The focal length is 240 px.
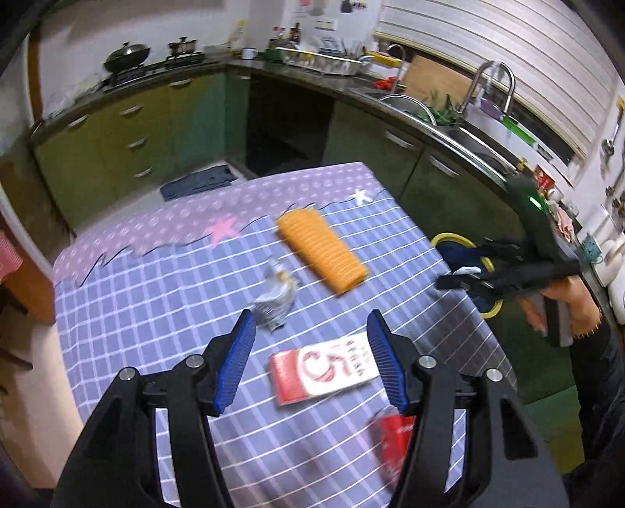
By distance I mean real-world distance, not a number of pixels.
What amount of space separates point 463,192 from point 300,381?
2.483ft

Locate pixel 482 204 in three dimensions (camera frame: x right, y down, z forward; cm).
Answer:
(55.9, -16.7, 62.0)

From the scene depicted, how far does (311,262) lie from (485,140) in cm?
116.5

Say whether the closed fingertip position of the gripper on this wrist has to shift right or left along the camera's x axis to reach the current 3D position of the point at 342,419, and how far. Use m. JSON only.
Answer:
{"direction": "right", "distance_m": 0.036}

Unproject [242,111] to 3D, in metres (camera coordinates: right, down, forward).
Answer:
(-0.409, -0.882, 1.230)

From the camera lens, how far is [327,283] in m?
0.32

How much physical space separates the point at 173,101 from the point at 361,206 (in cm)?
134.7

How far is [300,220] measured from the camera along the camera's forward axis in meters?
0.34

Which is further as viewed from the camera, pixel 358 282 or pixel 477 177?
pixel 477 177

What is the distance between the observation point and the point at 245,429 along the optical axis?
19.4cm

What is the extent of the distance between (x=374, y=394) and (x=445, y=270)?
0.26 meters

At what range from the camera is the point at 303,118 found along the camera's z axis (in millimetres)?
971

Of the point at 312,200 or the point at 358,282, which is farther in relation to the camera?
the point at 312,200

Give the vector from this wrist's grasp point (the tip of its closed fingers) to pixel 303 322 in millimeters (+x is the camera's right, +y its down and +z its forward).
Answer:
(-8, 45, 152)

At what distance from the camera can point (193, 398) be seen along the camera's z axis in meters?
0.06

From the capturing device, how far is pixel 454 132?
0.77m

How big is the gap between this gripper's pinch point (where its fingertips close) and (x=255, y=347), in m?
0.15

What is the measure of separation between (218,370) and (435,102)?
4.298ft

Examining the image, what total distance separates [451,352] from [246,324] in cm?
31.3

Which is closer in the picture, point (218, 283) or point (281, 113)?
point (218, 283)

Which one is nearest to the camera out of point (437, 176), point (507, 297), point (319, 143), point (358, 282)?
point (507, 297)

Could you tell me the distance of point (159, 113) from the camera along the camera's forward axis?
1.01 meters

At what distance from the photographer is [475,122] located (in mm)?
861

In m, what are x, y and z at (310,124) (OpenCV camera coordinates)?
(0.001, -0.590, 0.966)

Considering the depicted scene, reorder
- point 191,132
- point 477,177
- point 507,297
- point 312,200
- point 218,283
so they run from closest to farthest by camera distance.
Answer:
point 507,297 < point 218,283 < point 312,200 < point 477,177 < point 191,132

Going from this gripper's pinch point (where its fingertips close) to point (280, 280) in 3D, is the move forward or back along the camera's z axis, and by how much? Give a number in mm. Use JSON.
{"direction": "forward", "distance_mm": 142}

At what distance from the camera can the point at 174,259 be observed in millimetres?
297
